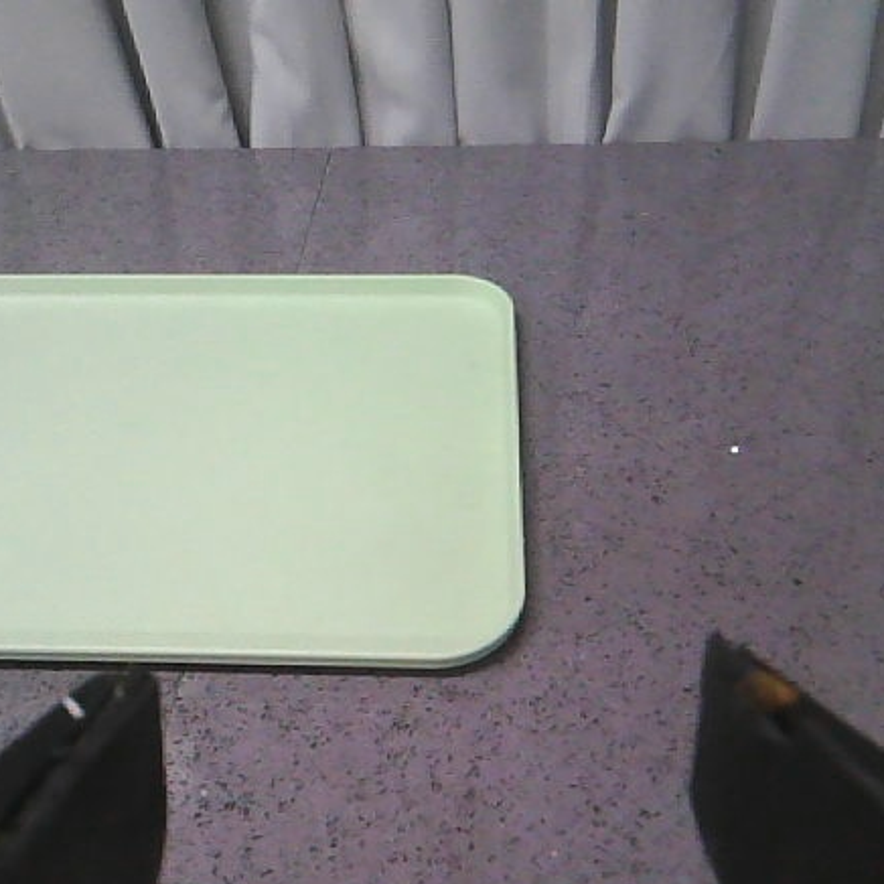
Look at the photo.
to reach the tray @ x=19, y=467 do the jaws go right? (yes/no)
no
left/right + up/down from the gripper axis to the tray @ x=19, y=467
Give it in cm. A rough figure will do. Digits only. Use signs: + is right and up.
-18, -9
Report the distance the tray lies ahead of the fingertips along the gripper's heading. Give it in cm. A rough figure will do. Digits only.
33
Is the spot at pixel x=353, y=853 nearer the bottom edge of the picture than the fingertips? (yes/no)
yes
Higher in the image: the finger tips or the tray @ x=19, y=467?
the tray @ x=19, y=467
